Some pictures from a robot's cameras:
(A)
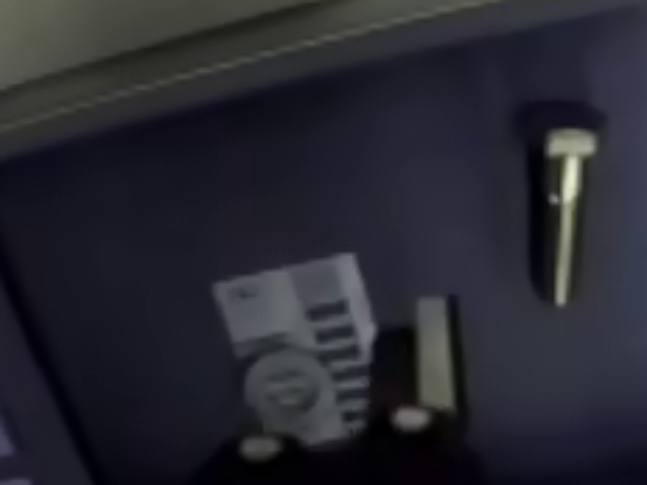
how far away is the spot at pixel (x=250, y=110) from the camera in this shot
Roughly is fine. Estimated at 242 mm.
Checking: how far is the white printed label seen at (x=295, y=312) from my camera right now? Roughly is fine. Roughly 261 mm.
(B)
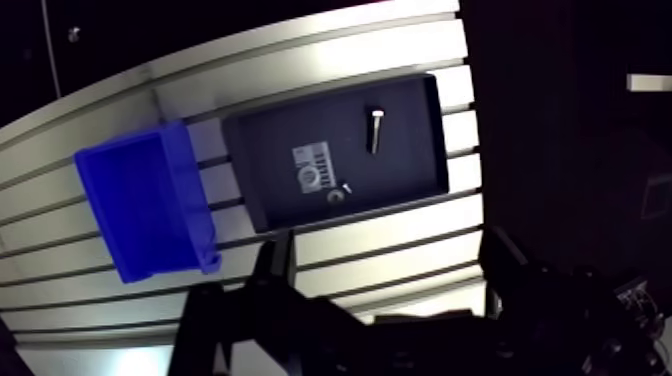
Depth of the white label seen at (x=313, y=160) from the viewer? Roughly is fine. I'd say 394 mm.
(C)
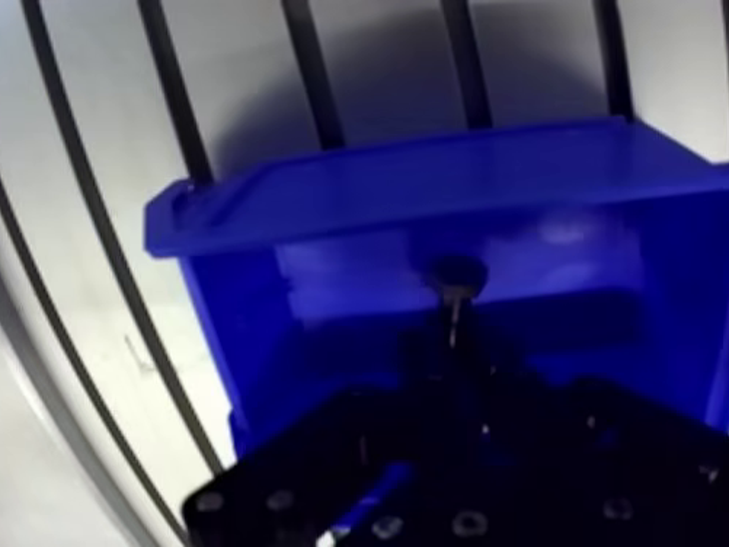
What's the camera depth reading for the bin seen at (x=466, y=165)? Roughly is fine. About 146 mm.
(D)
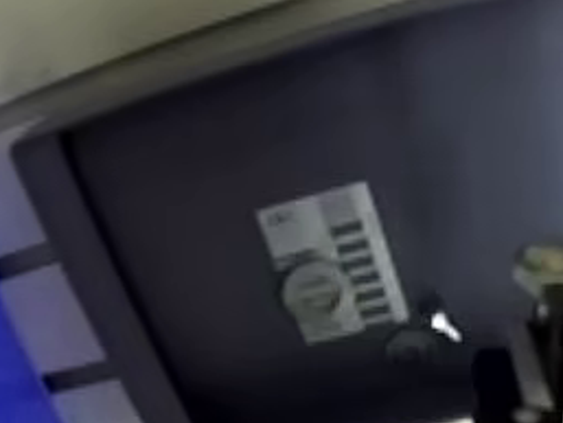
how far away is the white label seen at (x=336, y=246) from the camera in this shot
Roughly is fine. I'd estimate 262 mm.
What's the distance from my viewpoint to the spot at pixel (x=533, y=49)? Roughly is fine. Estimated at 229 mm.
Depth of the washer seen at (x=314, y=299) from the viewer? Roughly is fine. The depth is 270 mm.
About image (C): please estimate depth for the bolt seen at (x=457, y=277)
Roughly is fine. Roughly 161 mm.
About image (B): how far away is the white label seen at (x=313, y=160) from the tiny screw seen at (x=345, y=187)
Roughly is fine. About 44 mm, straight-line.
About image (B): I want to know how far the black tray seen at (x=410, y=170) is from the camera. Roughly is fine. It's about 402 mm away.
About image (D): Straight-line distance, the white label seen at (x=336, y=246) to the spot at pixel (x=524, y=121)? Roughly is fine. The distance is about 70 mm.
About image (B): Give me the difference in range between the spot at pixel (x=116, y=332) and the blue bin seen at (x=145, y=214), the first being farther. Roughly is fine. It's 74 mm deeper.
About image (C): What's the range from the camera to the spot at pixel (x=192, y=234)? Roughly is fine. It's about 134 mm away.
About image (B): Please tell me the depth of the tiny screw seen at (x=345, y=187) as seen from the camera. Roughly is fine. Its depth is about 402 mm.
